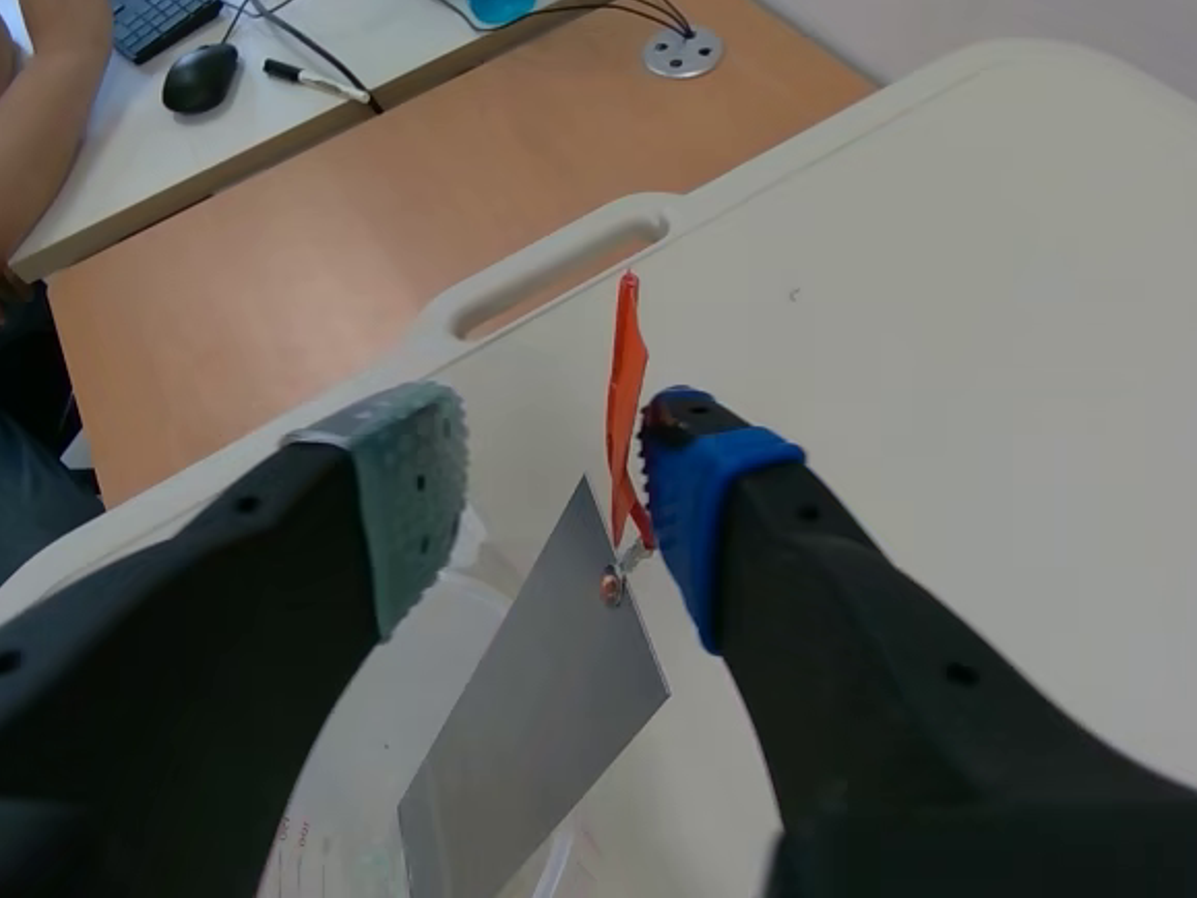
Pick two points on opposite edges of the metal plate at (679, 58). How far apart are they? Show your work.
Actual size ~ 7.4 cm
Opposite edges: (643, 51), (722, 51)
Size in pixels = 722 - 643 = 79 px
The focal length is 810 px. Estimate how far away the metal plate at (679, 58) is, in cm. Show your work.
Depth = focal length * actual size / size in pixels = 810 * 7.4 / 79 = 75.9 cm
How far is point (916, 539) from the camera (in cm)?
25.9
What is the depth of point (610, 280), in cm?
33.0
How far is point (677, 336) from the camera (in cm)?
31.3
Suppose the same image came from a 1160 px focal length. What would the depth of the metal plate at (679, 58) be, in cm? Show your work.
Depth = focal length * actual size / size in pixels = 1160 * 7.4 / 79 = 108.7 cm
